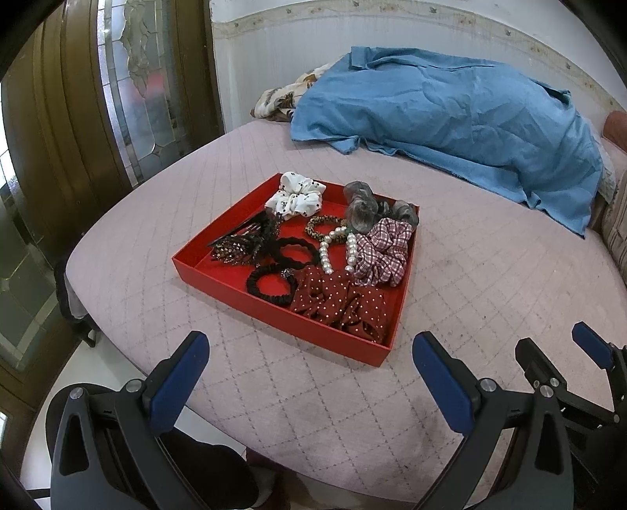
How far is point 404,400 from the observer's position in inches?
6.65

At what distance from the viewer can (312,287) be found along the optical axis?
0.219m

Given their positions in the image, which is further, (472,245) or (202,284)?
(472,245)

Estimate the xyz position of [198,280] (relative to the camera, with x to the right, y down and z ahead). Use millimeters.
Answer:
(-120, 19, 235)

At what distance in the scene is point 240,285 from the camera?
0.841 feet

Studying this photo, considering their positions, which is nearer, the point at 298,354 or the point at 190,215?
the point at 298,354

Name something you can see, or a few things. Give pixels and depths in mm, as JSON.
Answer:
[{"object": "red tray", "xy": [274, 310], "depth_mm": 198}]

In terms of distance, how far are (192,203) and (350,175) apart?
1.038ft

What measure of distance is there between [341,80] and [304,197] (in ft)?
1.972

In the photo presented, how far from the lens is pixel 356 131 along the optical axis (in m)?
0.581

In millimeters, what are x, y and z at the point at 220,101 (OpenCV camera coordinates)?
(-470, -831, 970)

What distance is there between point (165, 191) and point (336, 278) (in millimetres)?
456

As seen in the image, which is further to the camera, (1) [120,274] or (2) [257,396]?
(1) [120,274]

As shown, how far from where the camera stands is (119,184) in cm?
68.3

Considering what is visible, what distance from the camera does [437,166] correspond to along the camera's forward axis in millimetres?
516

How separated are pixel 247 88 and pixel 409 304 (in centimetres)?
127.1

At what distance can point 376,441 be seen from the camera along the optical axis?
148 millimetres

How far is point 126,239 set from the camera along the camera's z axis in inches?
13.36
